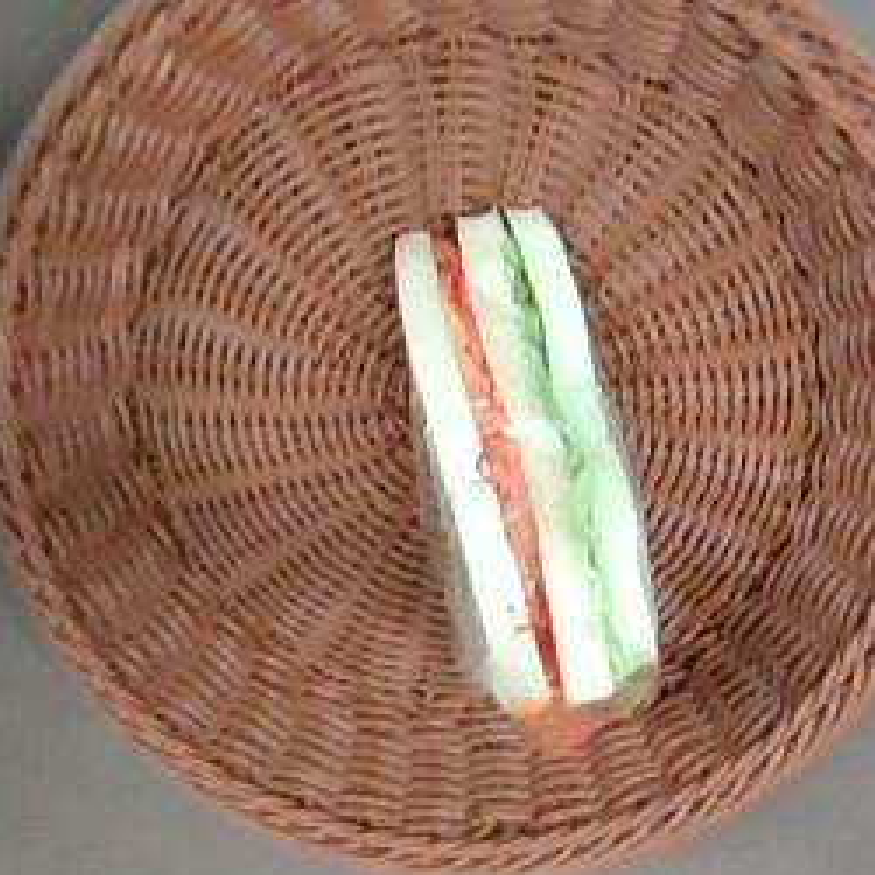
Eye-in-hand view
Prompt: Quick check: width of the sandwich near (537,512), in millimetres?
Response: About 51 millimetres.

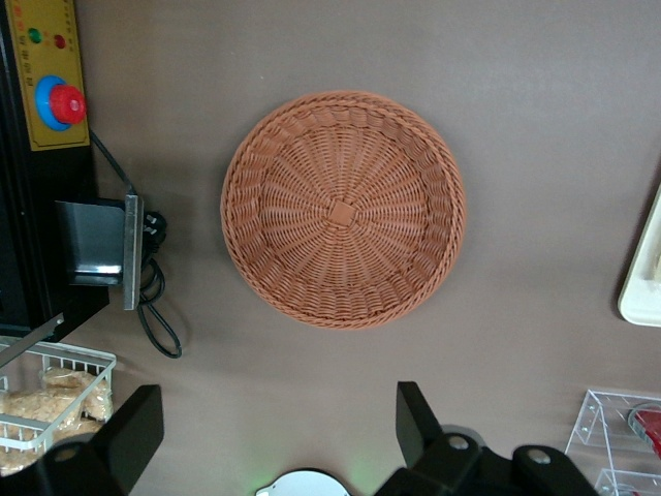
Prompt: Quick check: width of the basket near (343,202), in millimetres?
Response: About 288 millimetres.

